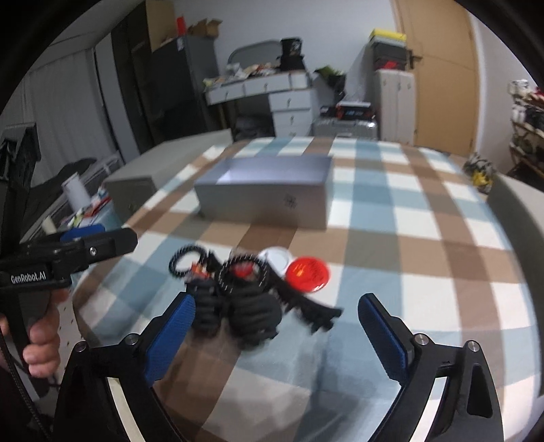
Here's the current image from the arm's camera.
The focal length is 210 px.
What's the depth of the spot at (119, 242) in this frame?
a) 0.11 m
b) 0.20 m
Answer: a) 0.11 m
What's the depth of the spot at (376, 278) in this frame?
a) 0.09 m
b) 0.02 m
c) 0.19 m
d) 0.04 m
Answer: c) 0.19 m
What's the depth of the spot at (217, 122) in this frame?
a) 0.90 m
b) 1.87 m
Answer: b) 1.87 m
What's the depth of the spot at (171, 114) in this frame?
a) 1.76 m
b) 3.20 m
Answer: a) 1.76 m
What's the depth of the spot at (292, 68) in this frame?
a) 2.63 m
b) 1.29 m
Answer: b) 1.29 m
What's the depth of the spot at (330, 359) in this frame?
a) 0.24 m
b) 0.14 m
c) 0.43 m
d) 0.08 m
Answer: b) 0.14 m
